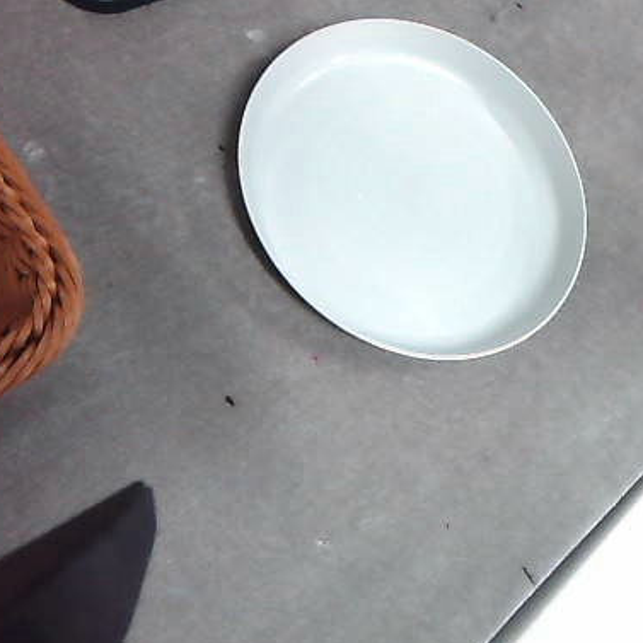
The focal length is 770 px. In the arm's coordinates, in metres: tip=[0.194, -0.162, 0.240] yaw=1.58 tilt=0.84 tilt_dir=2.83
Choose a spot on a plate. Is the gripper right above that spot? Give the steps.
Plate: pixel (410, 176)
Where the gripper would land: (249, 602)
Error right in the picture: about 0.062 m
Error up in the picture: about 0.207 m
Picture right, in the arm's axes = (cos(yaw), sin(yaw)) = (cos(1.58), sin(1.58)) = (-0.009, 1.000)
Picture up, in the arm's axes = (-sin(yaw), cos(yaw)) = (-1.000, -0.009)
Move = error right * picture right + error up * picture up = 0.062 * (-0.009, 1.000) + 0.207 * (-1.000, -0.009) = (-0.208, 0.060) m
Target = tip + move = (0.194, -0.162) + (-0.208, 0.060) = (-0.014, -0.102) m
Length of the move = sqrt((-0.208)^2 + 0.060^2) = 0.216 m
Lined up (within 0.02 m)? 0.216 >= 0.02, so no
